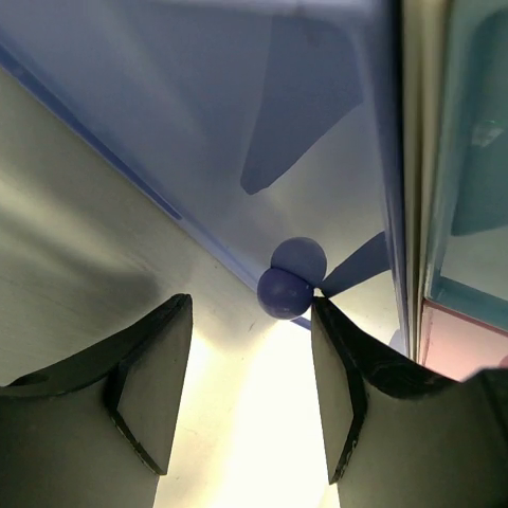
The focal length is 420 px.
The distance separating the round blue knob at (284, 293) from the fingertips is 2 centimeters.
